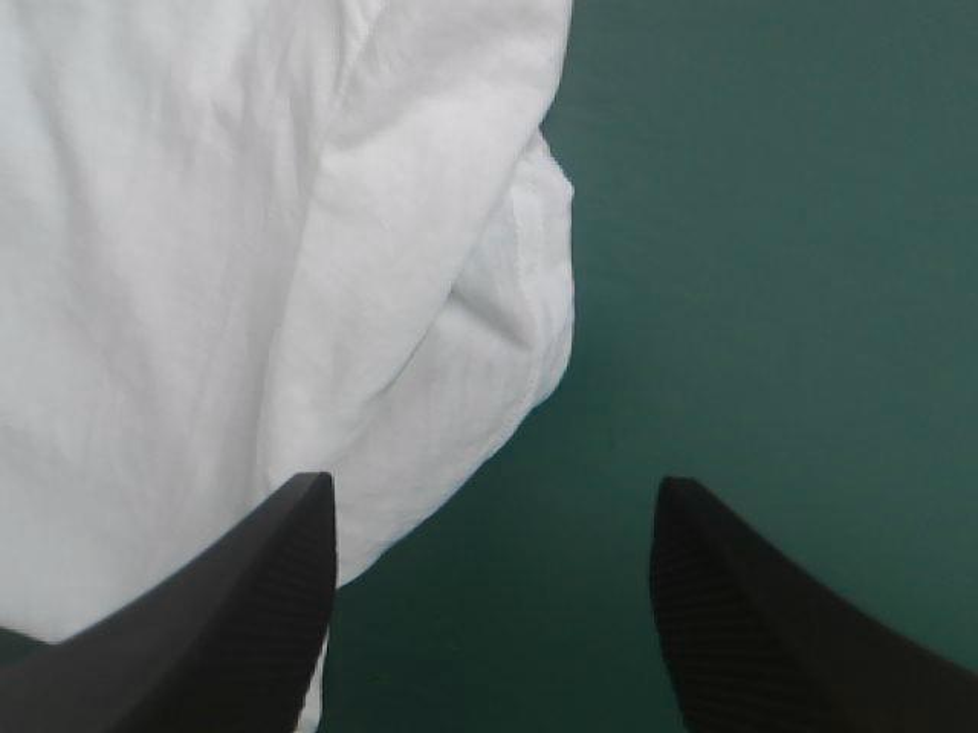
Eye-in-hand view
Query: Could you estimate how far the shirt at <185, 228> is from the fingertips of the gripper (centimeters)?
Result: Measured at the fingertips, my distance to the shirt at <185, 228> is 14 centimeters.
